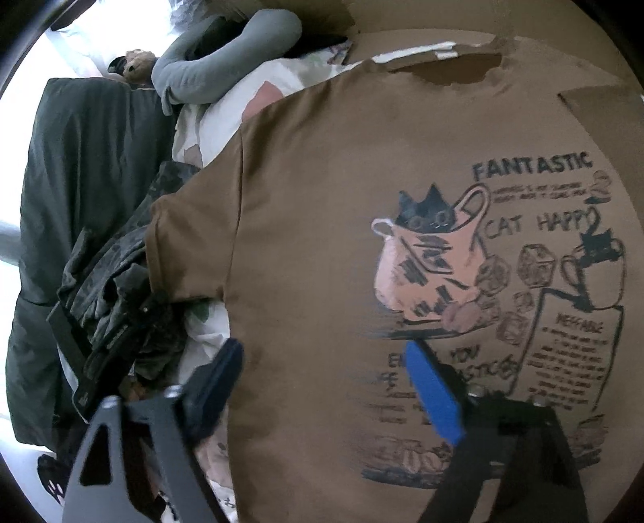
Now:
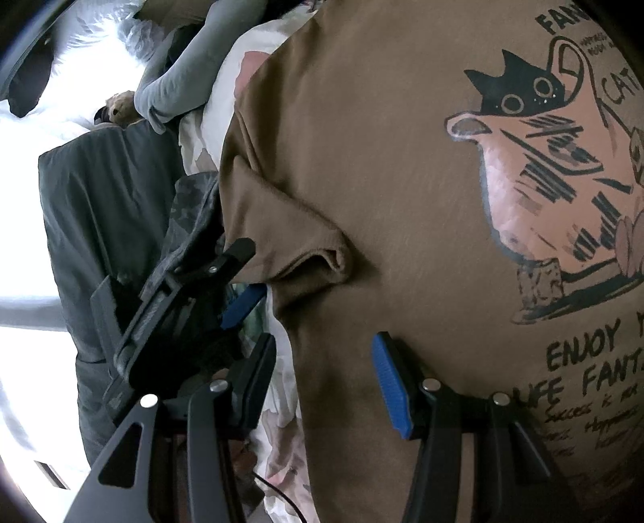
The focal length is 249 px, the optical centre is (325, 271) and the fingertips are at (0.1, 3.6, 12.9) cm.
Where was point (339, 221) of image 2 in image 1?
[281, 254]
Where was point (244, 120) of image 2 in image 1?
[243, 148]
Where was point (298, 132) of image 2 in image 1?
[276, 179]
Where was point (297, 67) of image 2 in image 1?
[300, 124]
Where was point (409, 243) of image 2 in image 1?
[323, 281]
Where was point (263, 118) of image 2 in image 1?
[257, 154]
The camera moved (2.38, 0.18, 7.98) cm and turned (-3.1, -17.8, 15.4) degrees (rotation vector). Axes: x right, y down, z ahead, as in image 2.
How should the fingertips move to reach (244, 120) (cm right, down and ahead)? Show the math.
In image 1: (243, 148)
Lens distortion: large, but it has little effect on this depth
Corrected for the turn = (243, 148) rotated by (3.1, 17.8, -15.4) degrees = (292, 155)
Disparity in x = 292 - 244 = 48 px
Pixels from centre = 292 - 325 = -33 px
Depth = (focal length * move right - pixels from centre * move ahead) / disparity = (249 * 2.38 - (-33) * 7.98) / 48 = (592.62 - (-263.34)) / 48 = 855.96 / 48 = 17.8 cm
Right of the camera: about -7.0 cm
Down from the camera: about -13.0 cm
From the fingertips = (right, down, depth) - fingertips = (-7.0, -13.0, 17.8) - (0.1, 3.6, 12.9) = (-7.1, -16.6, 4.9) cm
Would the fingertips close on that exact spot? no
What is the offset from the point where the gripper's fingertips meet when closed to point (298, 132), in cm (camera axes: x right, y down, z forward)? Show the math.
In image 1: (276, 179)
Lens distortion: too large to triangulate
Depth: about 16.5 cm
Right of the camera: about -2.0 cm
Down from the camera: about -10.4 cm
From the fingertips = (right, down, depth) - fingertips = (-2.0, -10.4, 16.5) - (0.1, 3.6, 12.9) = (-2.1, -14.0, 3.6) cm
Would the fingertips close on that exact spot? no
